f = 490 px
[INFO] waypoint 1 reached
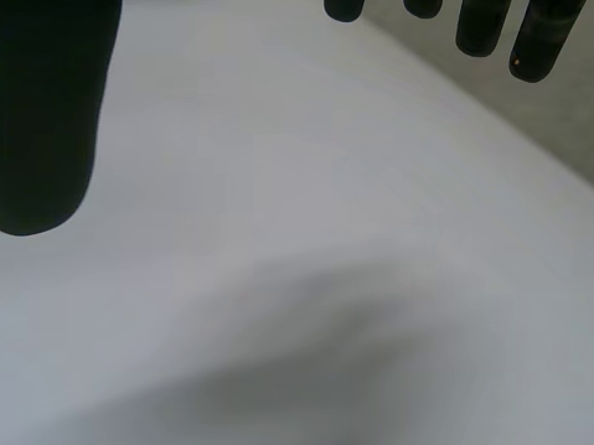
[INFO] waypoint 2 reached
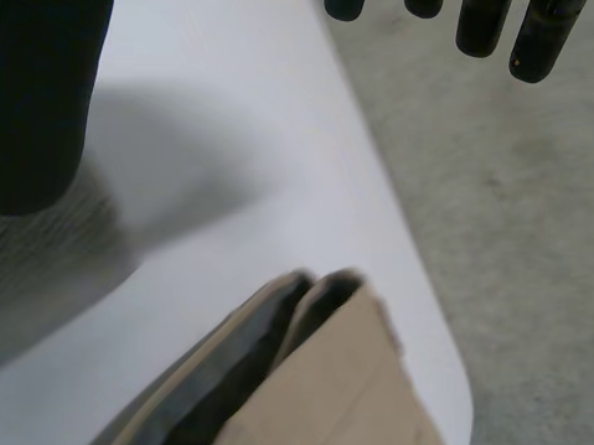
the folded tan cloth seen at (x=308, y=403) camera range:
0.178 meters
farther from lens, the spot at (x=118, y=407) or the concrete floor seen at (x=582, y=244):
The concrete floor seen at (x=582, y=244)
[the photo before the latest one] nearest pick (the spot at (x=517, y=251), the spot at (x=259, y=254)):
The spot at (x=259, y=254)
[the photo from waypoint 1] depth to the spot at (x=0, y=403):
0.176 meters
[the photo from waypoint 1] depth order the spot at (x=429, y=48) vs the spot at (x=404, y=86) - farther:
The spot at (x=429, y=48)
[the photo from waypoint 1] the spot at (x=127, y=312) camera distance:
0.218 meters
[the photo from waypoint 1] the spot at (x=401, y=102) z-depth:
0.570 meters
